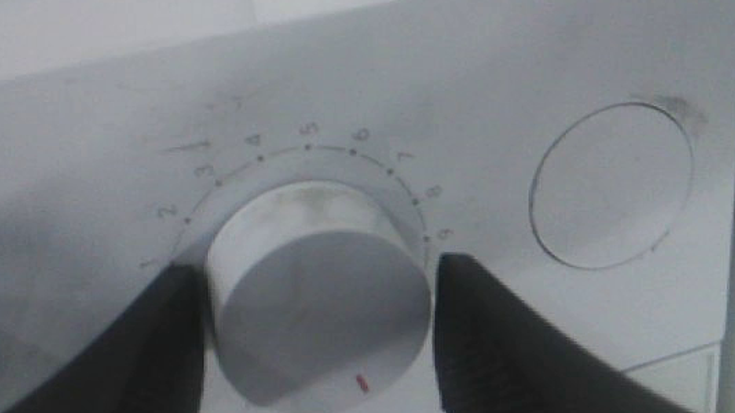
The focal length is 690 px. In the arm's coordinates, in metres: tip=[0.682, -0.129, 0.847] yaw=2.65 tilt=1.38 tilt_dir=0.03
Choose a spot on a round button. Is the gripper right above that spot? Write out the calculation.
Round button: at (611, 185)
Going straight down, the gripper lands at: (303, 311)
Gap right in the image ≈ -0.011 m (measured in the arm's xy plane; from this camera angle, the point appears right of the landing spot)
Gap up in the image ≈ 0.004 m
Image right, in the arm's axes = (cos(yaw), sin(yaw)) = (cos(2.65), sin(2.65)) = (-0.882, 0.472)
Image up, in the arm's axes = (-sin(yaw), cos(yaw)) = (-0.472, -0.882)
Move = gap right * image right + gap up * image up = -0.011 * (-0.882, 0.472) + 0.004 * (-0.472, -0.882) = (0.008, -0.009) m
Goal = tip + move = (0.682, -0.129) + (0.008, -0.009) = (0.690, -0.138) m
Length of the move = sqrt(0.008^2 + (-0.009)^2) = 0.012 m
Lined up (within 0.02 m)? 0.012 < 0.02, so yes
